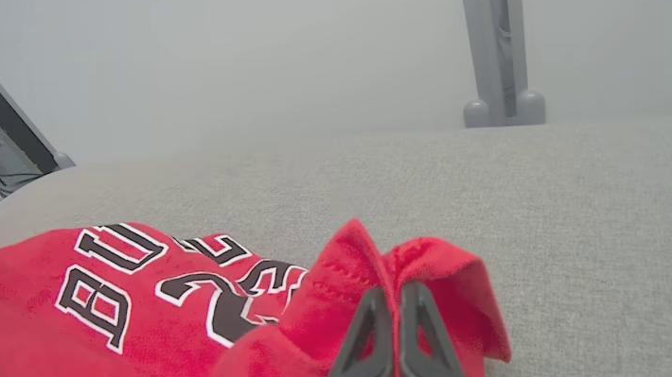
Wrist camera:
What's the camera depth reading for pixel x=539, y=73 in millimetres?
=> 641
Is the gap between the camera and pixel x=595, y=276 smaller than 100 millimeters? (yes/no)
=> no
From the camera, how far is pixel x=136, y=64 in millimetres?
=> 896
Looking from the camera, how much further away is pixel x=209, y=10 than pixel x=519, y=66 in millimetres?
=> 123
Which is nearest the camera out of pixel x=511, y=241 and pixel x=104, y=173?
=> pixel x=511, y=241
